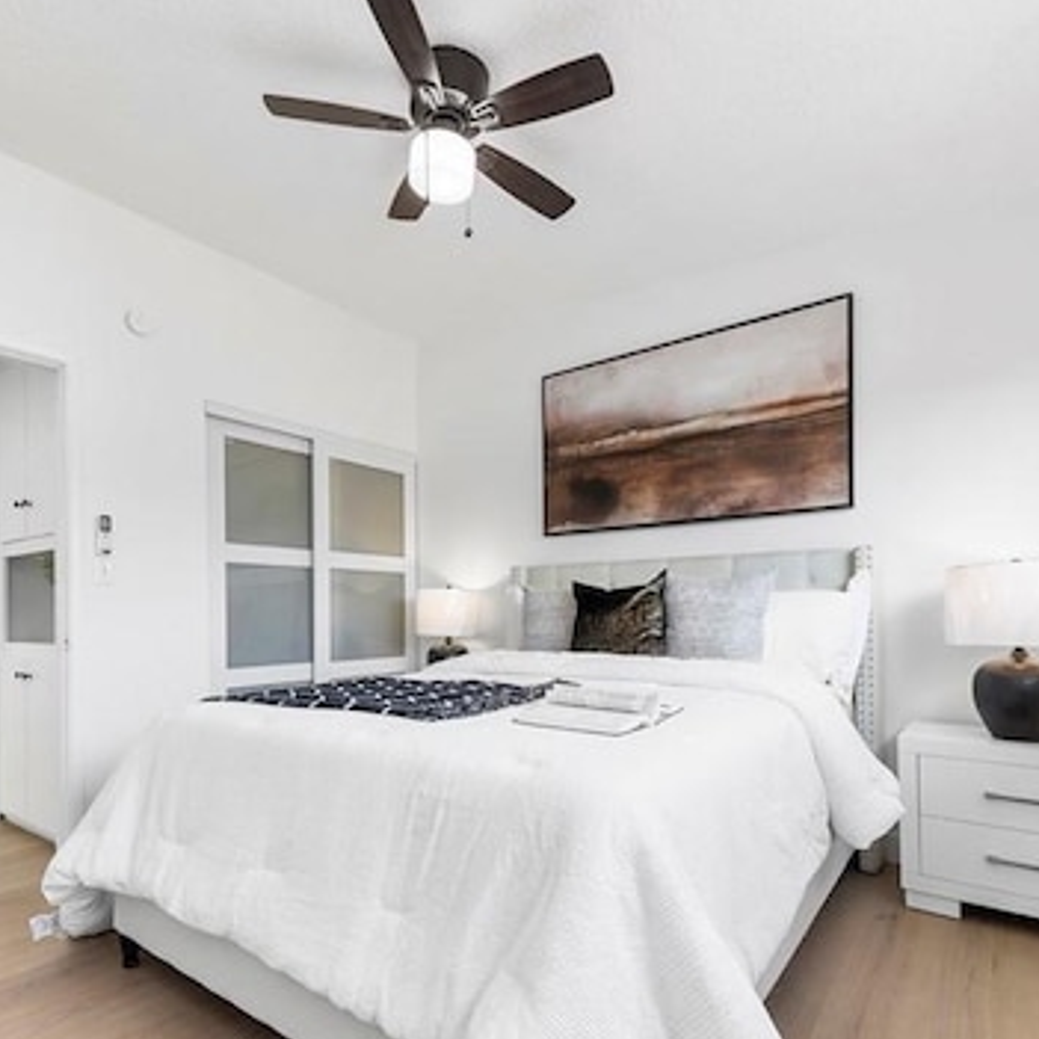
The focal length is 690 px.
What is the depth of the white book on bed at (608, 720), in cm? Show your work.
Edges: (512, 717), (670, 719)
Actual span ≈ 36.7 cm
Apparent span = √((670 - 512)² + (719 - 717)²) = 158 px
Depth = focal length · actual span / apparent span = 690 · 36.7 / 158 = 160.3 cm
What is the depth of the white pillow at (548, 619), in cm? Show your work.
Edges: (548, 587), (548, 651)
Actual span ≈ 29.4 cm
Apparent span = 651 - 587 = 64 px
Depth = focal length · actual span / apparent span = 690 · 29.4 / 64 = 317.0 cm
